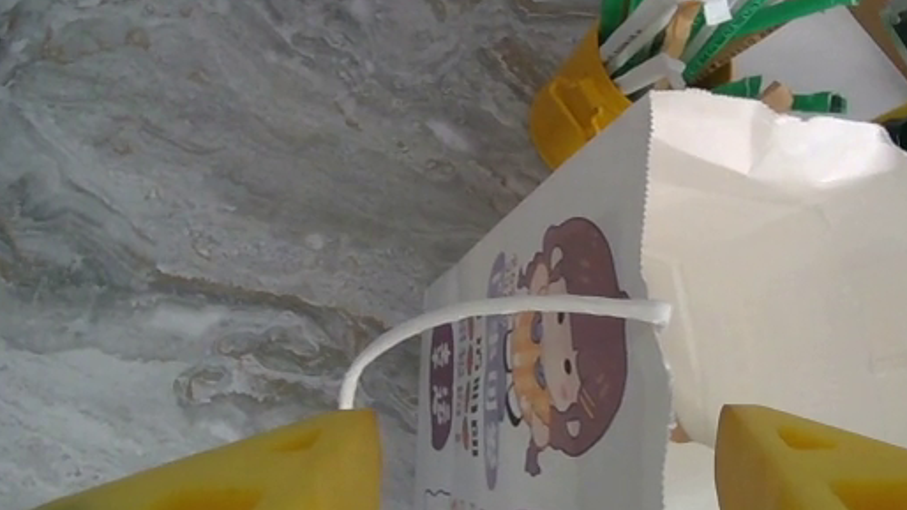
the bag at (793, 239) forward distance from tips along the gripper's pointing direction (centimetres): 18.2
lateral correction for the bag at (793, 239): right
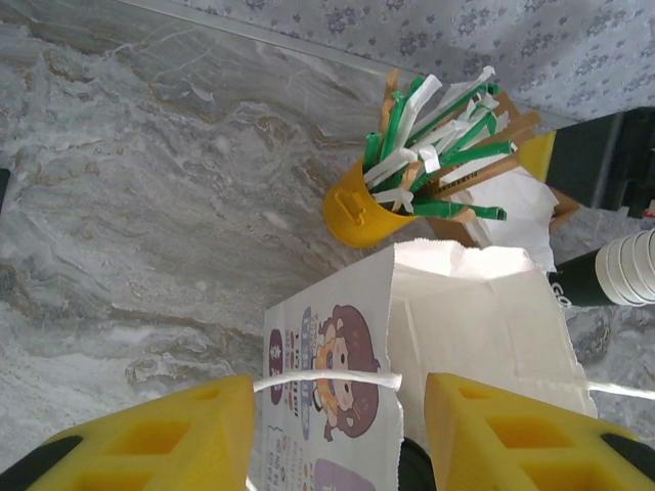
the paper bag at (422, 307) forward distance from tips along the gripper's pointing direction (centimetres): 23.6
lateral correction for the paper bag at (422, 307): right
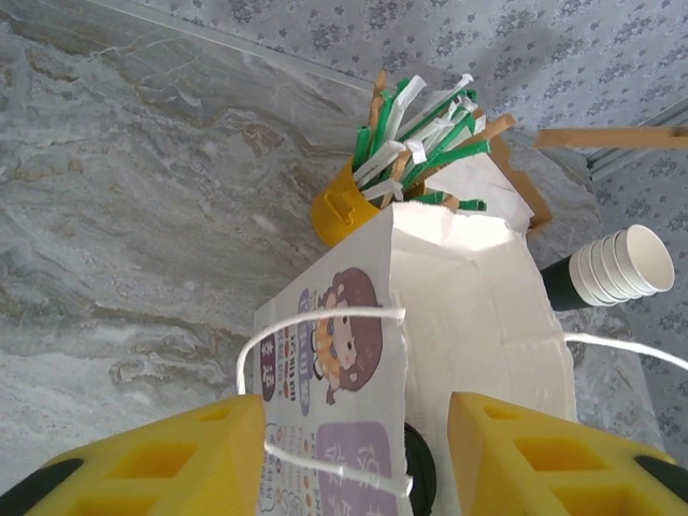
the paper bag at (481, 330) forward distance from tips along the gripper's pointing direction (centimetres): 20.0
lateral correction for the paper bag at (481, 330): right
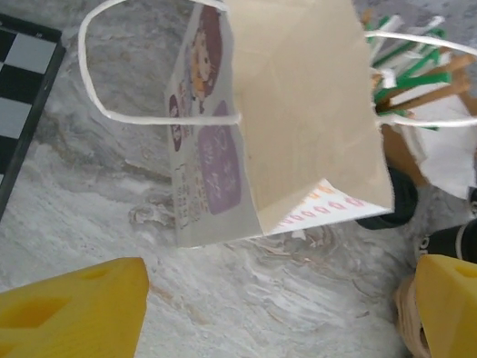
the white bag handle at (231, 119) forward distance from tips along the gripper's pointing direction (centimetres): 12.7
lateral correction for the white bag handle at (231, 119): left
